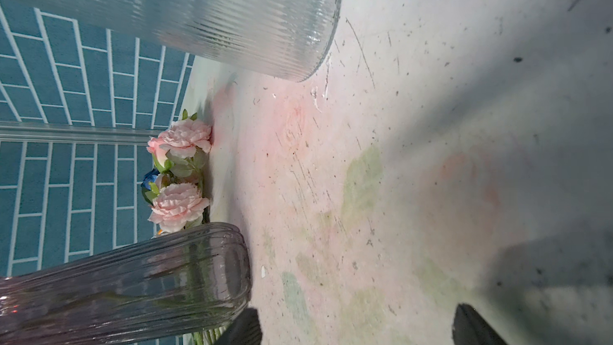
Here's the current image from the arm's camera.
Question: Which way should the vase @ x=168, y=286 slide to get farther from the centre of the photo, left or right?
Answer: left

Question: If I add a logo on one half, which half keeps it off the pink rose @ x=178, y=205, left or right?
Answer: right

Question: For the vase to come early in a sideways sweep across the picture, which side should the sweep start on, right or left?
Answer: left

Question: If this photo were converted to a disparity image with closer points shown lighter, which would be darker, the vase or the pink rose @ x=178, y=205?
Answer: the pink rose

